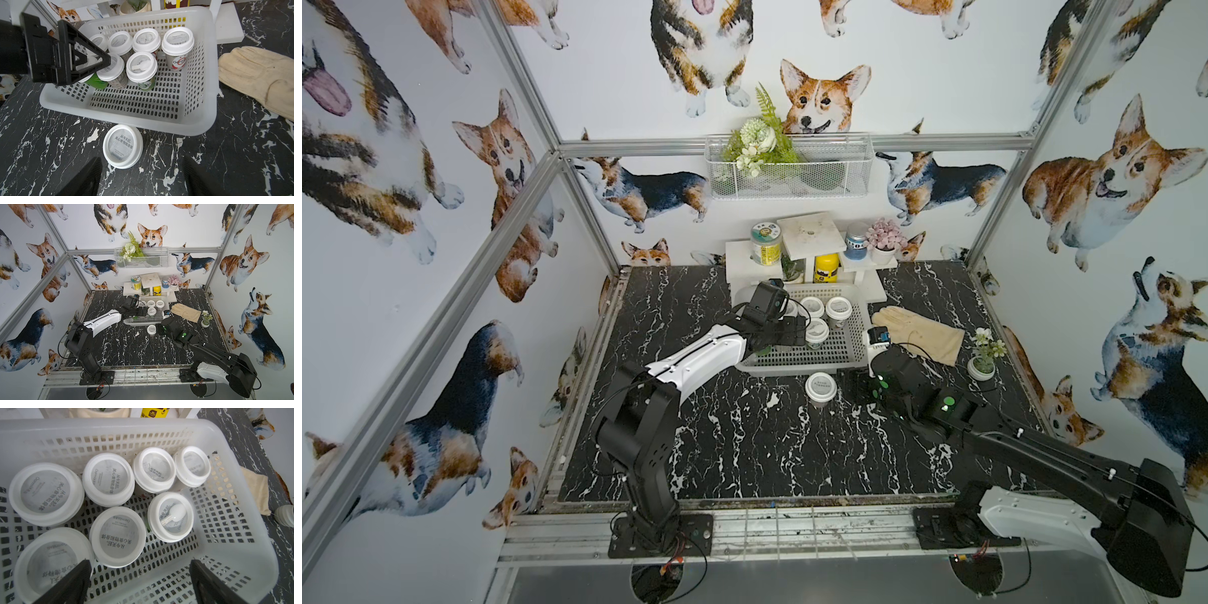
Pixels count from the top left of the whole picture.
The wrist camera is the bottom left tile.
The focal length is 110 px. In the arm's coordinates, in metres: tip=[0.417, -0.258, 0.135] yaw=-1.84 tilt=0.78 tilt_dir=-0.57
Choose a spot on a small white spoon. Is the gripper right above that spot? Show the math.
Small white spoon: pixel (176, 513)
Spot straight below the gripper: (132, 557)
Error right in the picture ≈ 0.068 m
Error up in the picture ≈ 0.055 m
Picture right, in the arm's axes = (cos(yaw), sin(yaw)) = (cos(-1.84), sin(-1.84)) = (-0.266, -0.964)
Picture up, in the arm's axes = (-sin(yaw), cos(yaw)) = (0.964, -0.266)
Move = error right · picture right + error up · picture up = 0.068 · (-0.266, -0.964) + 0.055 · (0.964, -0.266) = (0.035, -0.080) m
Goal = tip + move = (0.417, -0.258) + (0.035, -0.080) = (0.452, -0.338) m
Distance to move = √(0.035² + (-0.080)²) = 0.087 m
Lined up (within 0.02 m)? 0.087 ≥ 0.02, so no
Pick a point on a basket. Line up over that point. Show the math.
Basket: pixel (242, 502)
Spot straight below the gripper: (132, 557)
Error right in the picture ≈ 0.184 m
Error up in the picture ≈ 0.074 m
Picture right, in the arm's axes = (cos(yaw), sin(yaw)) = (cos(-1.84), sin(-1.84)) = (-0.266, -0.964)
Picture up, in the arm's axes = (-sin(yaw), cos(yaw)) = (0.964, -0.266)
Move = error right · picture right + error up · picture up = 0.184 · (-0.266, -0.964) + 0.074 · (0.964, -0.266) = (0.022, -0.197) m
Goal = tip + move = (0.417, -0.258) + (0.022, -0.197) = (0.439, -0.455) m
Distance to move = √(0.022² + (-0.197)²) = 0.198 m
Lined up before the move (within 0.02 m)? 0.198 ≥ 0.02, so no
